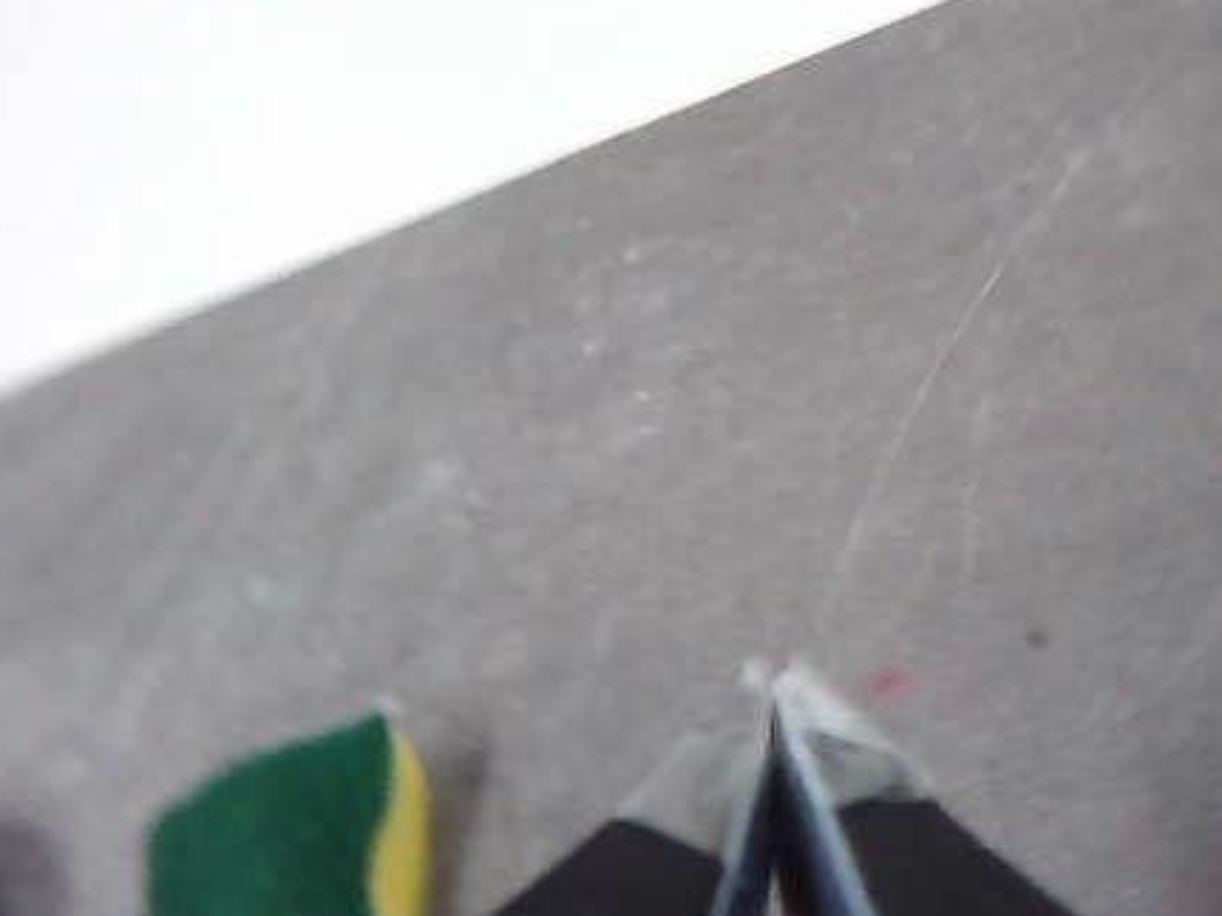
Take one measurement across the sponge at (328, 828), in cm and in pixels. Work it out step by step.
Physical span ≈ 7.3 cm
Edge pixels: (147, 830), (431, 827)
Span in the image = √((431 - 147)² + (830 - 827)²) = 284 px
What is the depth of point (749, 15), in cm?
73.5
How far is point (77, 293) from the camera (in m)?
0.794
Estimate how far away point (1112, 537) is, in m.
0.320
